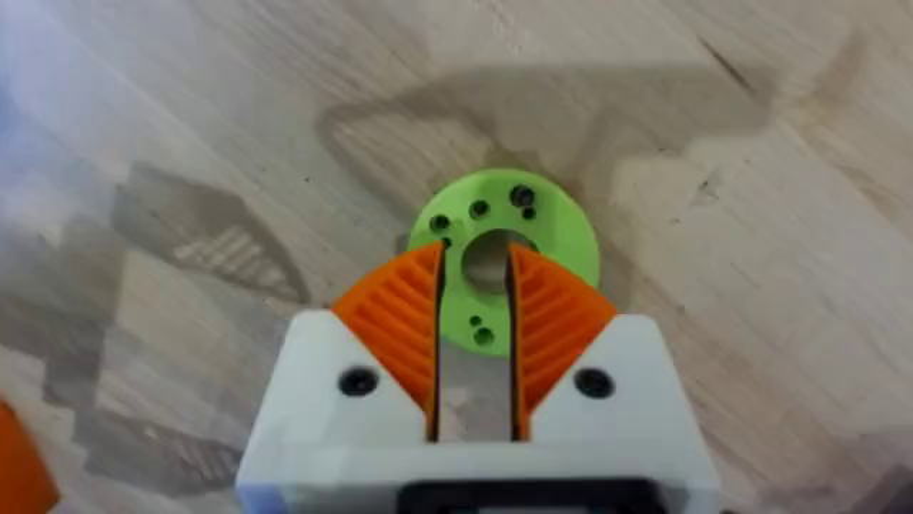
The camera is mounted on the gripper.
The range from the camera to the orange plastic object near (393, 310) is 137 millimeters.
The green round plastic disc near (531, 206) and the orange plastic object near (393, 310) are 110 millimeters apart.
